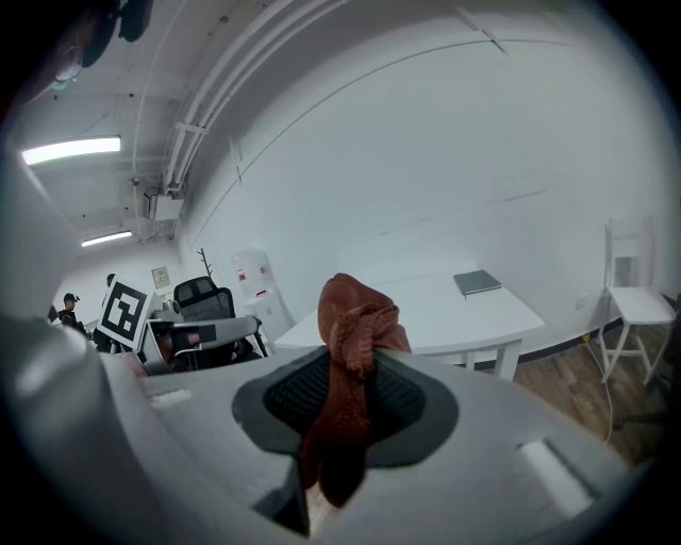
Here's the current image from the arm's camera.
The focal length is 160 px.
Q1. what is distance between the point at (351,256) and the point at (334,386)
[centimeters]
A1. 101.9

Q2. Can you tell how far the point at (334,386) is from the camera (centimeters)?
A2. 9.8

Q3. Is the point at (358,312) farther from the camera than the point at (280,216), or is it the other way around?
A3. point at (280,216)

Q4. Say the depth of the point at (301,135). [centimeters]
A4. 105.2

Q5. Please report the distance between the lens and the point at (196,263). [centimeters]
A5. 286.0

Q6. Let me know the depth of the point at (351,256). [centimeters]
A6. 109.8

Q7. What depth does the camera see the point at (387,270) at (centimeters)?
A7. 100.1

